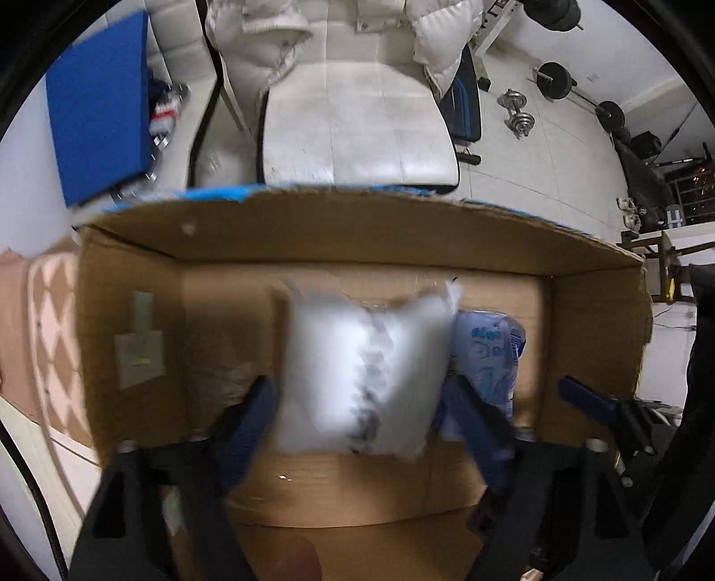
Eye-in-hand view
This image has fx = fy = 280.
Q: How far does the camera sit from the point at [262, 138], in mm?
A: 457 millimeters
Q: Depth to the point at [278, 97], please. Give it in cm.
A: 45.3 centimeters
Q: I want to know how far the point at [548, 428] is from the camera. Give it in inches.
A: 7.6 inches
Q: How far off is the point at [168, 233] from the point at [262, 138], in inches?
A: 18.5 inches
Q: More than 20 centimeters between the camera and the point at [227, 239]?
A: no
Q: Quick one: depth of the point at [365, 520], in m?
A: 0.188 meters
